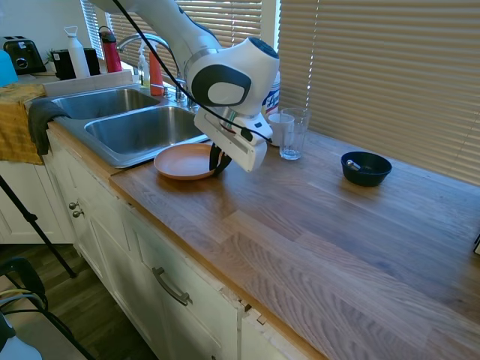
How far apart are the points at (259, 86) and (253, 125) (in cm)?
8.5
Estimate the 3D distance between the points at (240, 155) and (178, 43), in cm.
25.7
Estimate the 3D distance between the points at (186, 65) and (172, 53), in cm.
6.8
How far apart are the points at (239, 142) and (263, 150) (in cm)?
5.7
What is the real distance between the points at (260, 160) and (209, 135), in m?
0.143
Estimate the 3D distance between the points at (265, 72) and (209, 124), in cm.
20.1
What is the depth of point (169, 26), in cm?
52.3
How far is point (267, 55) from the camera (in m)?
0.523
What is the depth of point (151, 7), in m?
0.480
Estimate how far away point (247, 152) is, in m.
0.648
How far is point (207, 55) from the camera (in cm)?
50.6
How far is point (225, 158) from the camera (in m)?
0.707
